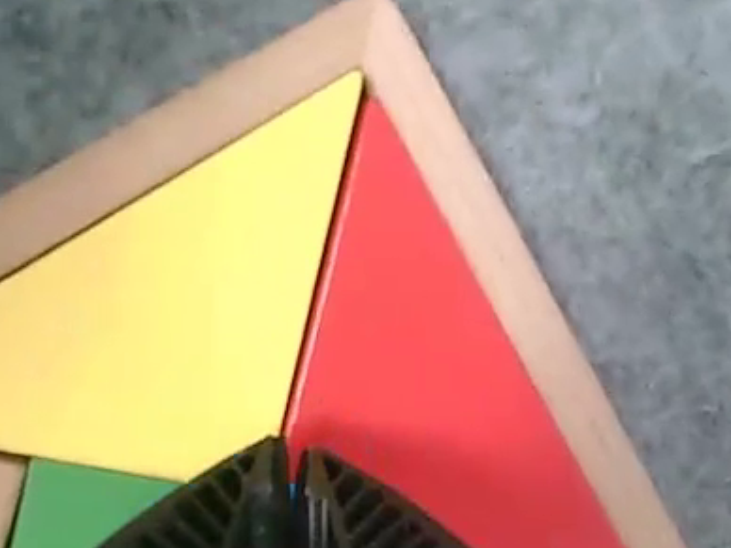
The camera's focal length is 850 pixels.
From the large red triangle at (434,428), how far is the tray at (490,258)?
3.0 cm
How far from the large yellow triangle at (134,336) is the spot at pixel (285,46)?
5.0 cm
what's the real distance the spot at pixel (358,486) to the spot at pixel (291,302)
3.2 cm
